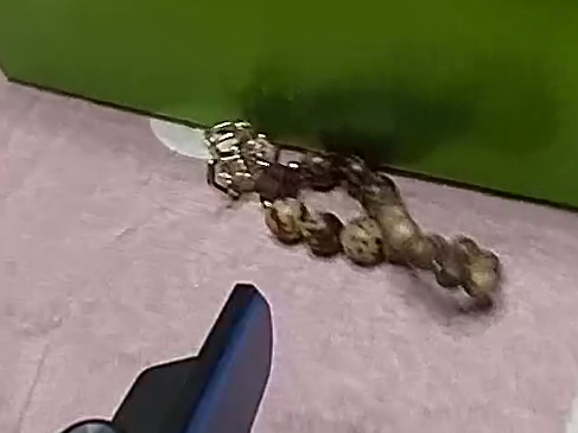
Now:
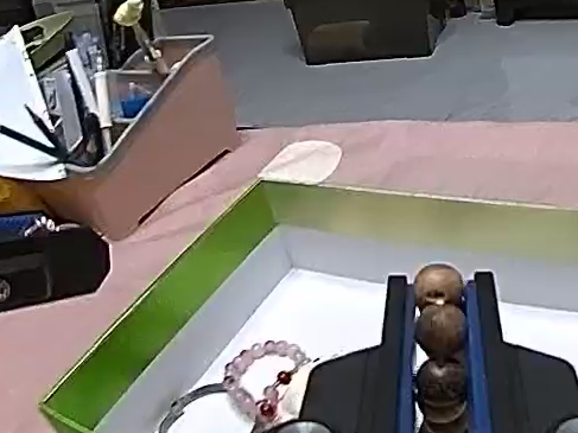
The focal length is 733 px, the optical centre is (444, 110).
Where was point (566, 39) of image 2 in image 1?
out of view
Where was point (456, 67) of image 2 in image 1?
out of view
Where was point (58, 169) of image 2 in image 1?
out of view
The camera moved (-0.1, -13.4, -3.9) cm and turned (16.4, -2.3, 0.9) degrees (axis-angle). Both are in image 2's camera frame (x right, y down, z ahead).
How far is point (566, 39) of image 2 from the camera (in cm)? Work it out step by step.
In image 1: out of view, so can't triangulate
Depth by eye ≈ 187.9 cm
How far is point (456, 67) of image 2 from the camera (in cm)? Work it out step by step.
In image 1: out of view, so can't triangulate
Depth by eye ≈ 184.2 cm
